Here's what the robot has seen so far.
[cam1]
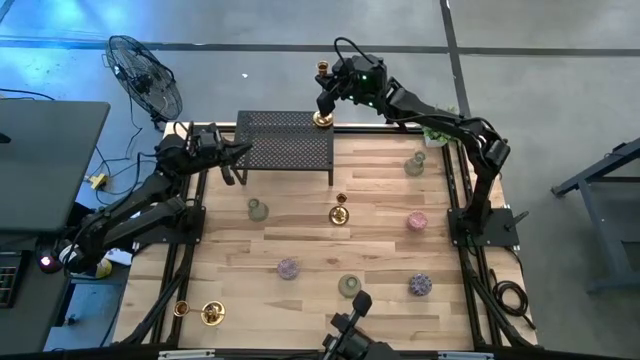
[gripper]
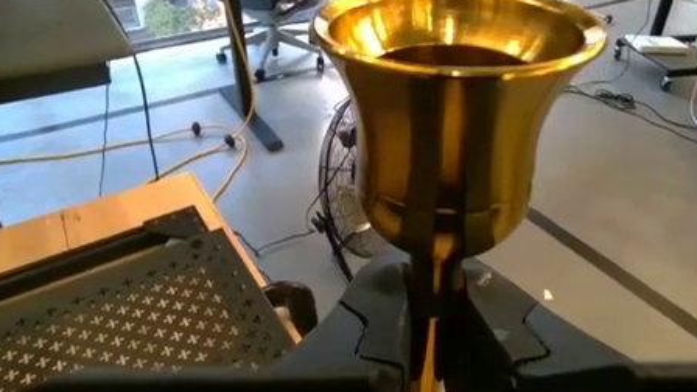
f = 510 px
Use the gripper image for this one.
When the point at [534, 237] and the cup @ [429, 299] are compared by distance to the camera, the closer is the cup @ [429, 299].
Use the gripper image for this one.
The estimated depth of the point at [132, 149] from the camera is 2.45 m.
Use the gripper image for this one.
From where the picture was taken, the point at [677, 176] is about 2.15 m away.
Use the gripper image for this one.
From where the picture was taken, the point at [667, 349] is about 1.45 m away.
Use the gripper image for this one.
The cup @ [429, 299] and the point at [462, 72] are 0.04 m apart.
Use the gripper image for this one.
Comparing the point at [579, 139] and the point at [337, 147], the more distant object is the point at [579, 139].
